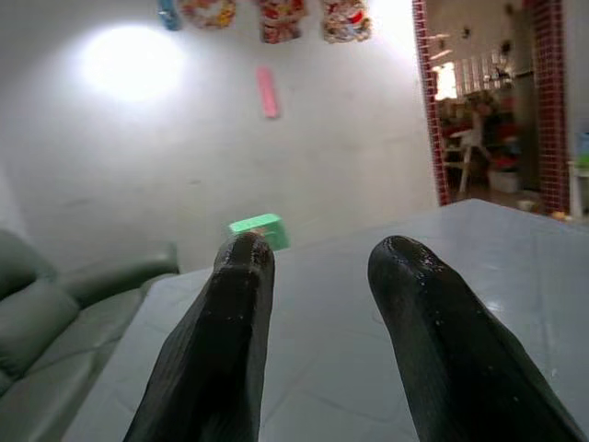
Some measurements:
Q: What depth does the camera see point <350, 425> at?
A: Somewhere near 32.1 centimeters.
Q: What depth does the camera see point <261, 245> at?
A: Somewhere near 9.6 centimeters.
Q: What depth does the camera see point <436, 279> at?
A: Somewhere near 7.4 centimeters.
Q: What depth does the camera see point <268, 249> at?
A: Somewhere near 10.2 centimeters.
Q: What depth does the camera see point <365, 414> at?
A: Somewhere near 33.0 centimeters.
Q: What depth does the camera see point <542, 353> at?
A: Somewhere near 35.8 centimeters.
